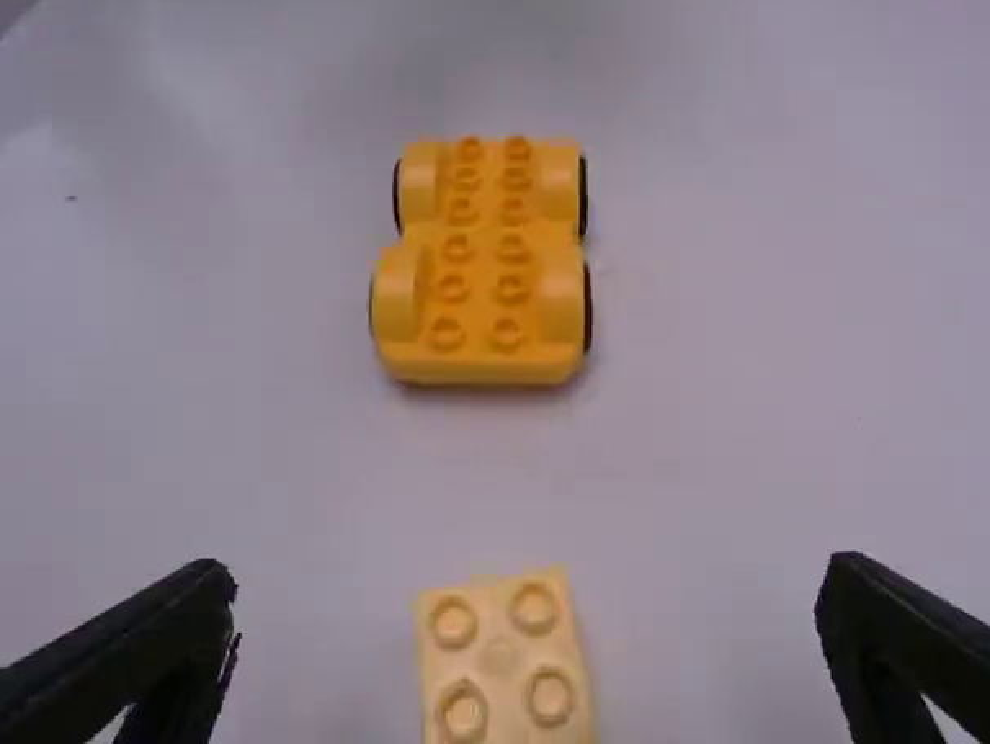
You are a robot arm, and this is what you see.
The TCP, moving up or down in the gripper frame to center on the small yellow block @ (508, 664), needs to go 0.04 meters down.
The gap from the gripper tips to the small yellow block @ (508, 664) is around 0.04 meters.
